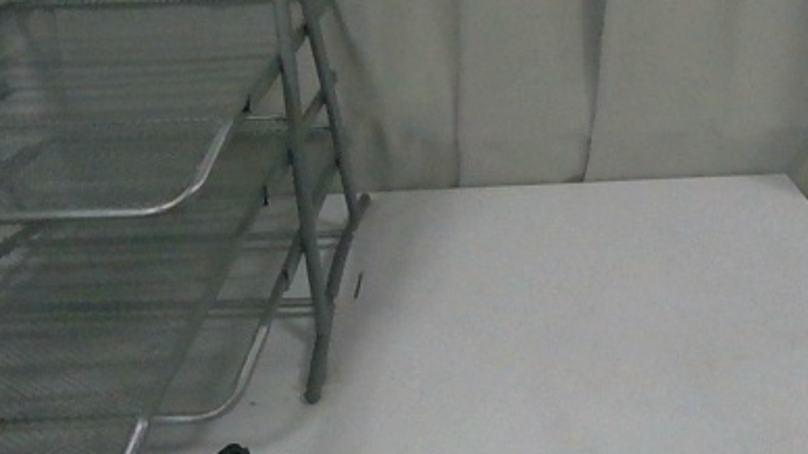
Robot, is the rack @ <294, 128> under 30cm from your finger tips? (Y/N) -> N
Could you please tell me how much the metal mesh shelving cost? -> I'm sorry, but I can't tell its price from the photo.
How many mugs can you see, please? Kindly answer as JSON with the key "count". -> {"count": 0}
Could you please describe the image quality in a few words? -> Dim, slightly blurry and grainy.
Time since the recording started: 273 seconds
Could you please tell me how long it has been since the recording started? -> It has been 273 seconds since the recording started.
